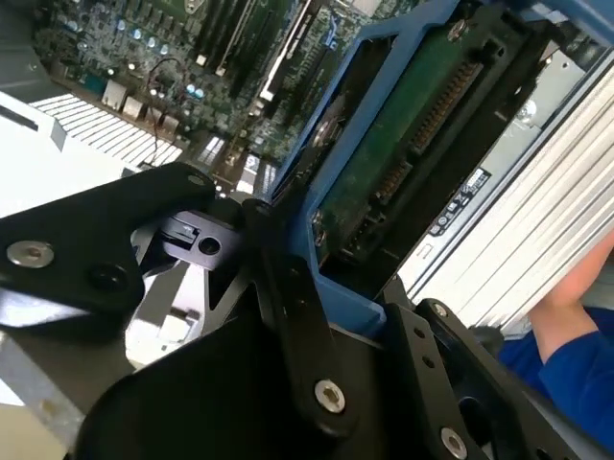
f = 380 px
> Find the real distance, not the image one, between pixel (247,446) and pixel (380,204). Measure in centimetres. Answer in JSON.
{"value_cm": 7.3}
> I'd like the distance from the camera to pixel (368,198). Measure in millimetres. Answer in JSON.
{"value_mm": 111}
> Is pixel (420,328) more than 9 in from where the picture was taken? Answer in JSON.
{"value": false}
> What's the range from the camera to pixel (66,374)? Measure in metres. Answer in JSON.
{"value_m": 0.062}
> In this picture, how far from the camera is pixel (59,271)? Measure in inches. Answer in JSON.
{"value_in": 2.7}
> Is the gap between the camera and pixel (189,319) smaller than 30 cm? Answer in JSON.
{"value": false}
